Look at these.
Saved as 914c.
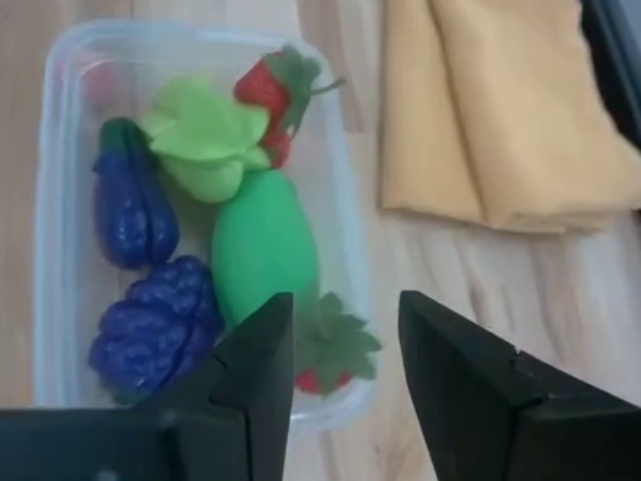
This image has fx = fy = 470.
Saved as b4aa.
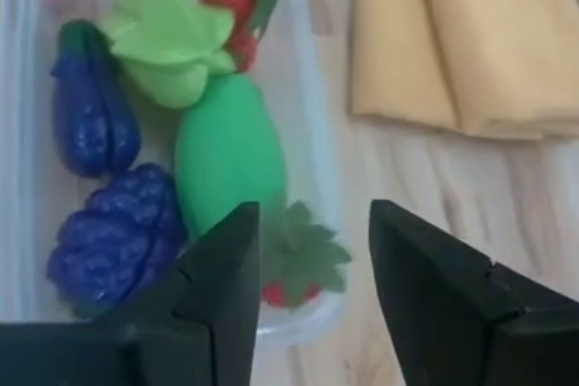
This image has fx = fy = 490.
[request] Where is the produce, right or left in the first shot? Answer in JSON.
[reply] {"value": "left"}
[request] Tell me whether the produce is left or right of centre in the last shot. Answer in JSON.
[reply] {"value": "left"}
